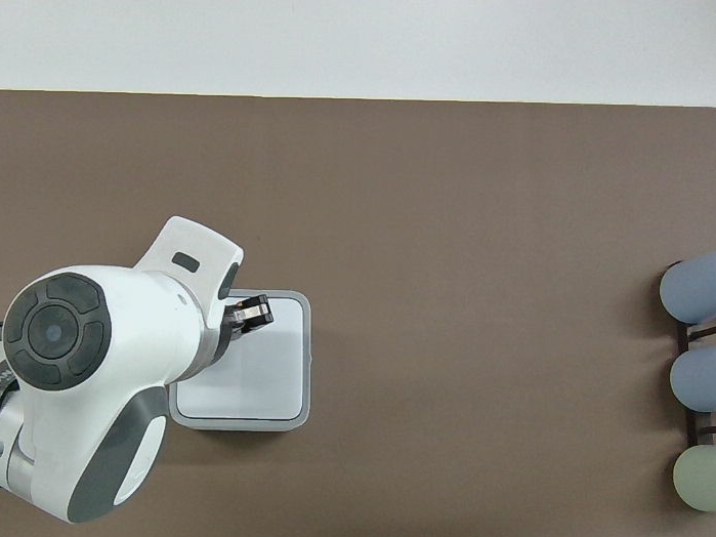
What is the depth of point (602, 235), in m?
0.905
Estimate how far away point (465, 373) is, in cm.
88.6
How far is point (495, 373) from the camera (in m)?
0.886
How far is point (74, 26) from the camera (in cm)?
94.6
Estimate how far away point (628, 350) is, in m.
0.891
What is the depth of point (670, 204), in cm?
92.2
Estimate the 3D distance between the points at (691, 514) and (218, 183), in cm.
71.9
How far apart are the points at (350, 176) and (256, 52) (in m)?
0.214
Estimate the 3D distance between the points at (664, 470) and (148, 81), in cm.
82.6
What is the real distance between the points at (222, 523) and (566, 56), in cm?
77.1
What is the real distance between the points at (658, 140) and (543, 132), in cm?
15.3
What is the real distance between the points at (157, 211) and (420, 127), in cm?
36.6
